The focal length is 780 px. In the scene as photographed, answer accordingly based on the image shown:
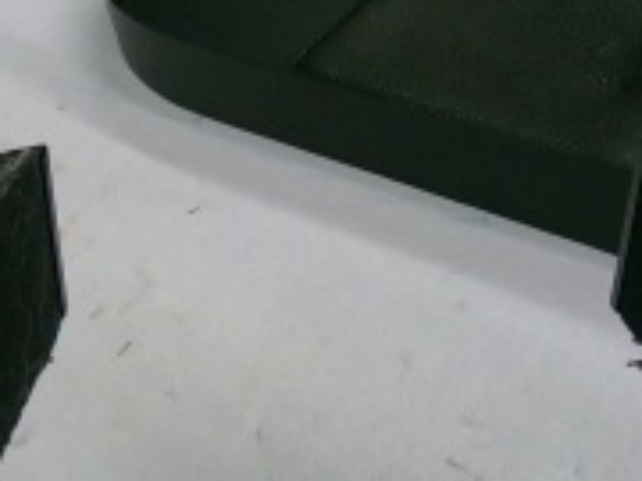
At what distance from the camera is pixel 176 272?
0.676 feet

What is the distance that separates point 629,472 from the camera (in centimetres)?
16.8

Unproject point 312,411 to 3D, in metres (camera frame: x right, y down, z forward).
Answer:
(-0.002, 0.039, 0.177)

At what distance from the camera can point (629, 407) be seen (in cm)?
17.7

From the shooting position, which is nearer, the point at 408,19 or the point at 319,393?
the point at 319,393

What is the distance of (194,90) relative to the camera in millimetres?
242

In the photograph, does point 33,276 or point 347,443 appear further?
point 347,443

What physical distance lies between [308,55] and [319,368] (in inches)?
4.12

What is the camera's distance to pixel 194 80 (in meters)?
0.239

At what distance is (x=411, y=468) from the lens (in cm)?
16.9

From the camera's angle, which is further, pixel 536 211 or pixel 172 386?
pixel 536 211

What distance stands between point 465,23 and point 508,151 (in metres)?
0.067

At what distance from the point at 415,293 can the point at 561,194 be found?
4.5cm

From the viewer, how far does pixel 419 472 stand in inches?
6.63

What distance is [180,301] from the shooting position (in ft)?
0.653

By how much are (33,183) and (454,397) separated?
0.370 feet

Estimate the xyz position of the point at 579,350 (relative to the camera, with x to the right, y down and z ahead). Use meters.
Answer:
(0.061, 0.026, 0.188)

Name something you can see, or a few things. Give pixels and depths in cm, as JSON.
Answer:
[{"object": "tray", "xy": [269, 76], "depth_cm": 22.1}]
